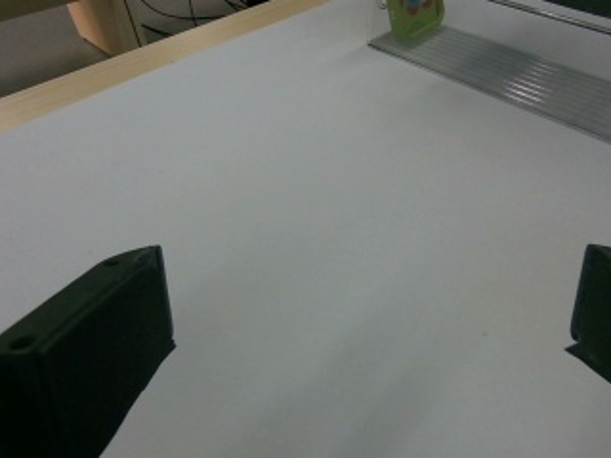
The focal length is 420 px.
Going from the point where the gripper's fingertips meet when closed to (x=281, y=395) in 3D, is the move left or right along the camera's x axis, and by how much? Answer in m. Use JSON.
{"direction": "left", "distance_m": 0.029}

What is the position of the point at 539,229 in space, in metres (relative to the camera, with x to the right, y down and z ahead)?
(0.148, 0.001, 0.250)

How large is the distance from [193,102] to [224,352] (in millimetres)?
230

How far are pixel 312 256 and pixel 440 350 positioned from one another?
0.087 meters

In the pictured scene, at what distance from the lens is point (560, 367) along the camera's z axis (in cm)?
19.2

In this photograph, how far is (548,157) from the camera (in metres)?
0.296

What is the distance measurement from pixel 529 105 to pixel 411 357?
25.8cm

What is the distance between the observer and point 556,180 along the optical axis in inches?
10.98

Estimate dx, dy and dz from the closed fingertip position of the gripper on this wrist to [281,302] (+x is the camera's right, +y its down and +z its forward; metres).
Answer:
(-0.031, 0.032, 0.111)

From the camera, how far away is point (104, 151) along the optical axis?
31.3cm

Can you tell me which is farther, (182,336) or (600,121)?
(600,121)

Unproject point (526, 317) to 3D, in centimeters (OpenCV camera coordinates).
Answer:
(11.7, 4.7, 21.0)

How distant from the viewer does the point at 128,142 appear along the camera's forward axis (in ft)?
1.052

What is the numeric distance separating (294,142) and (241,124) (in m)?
0.048

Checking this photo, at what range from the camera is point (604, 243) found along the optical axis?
24.1 centimetres

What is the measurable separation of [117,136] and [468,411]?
302 millimetres

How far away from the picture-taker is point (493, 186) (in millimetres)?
277

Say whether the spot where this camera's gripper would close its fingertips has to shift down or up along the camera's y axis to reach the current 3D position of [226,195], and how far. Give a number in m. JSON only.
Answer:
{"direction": "up", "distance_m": 0.030}

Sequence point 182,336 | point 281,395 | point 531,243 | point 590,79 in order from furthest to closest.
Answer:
point 590,79
point 531,243
point 182,336
point 281,395

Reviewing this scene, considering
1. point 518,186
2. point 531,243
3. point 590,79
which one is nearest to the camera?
point 531,243

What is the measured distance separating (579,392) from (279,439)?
14.0 cm

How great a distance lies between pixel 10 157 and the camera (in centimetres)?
31.0

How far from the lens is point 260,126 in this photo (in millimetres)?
330

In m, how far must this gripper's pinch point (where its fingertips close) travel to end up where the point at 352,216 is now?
0.152

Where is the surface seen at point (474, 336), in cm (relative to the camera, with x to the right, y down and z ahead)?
(8.6, 5.5, 20.5)

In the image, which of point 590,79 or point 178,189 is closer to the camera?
point 178,189

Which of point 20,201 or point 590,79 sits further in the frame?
point 590,79
